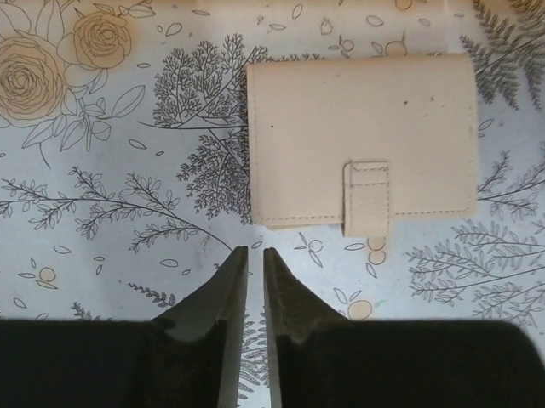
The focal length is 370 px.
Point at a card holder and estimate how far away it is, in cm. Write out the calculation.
Position in the image: (364, 123)
Opposite edges: (250, 151), (477, 144)
Size in pixels = √((477 − 250)² + (151 − 144)²) = 227 px
Actual size ≈ 10.5 cm
Distance = focal length × actual size / size in pixels = 370 × 10.5 / 227 = 17.1 cm
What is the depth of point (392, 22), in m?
0.179
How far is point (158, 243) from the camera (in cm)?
17.7
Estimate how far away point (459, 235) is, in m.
0.189
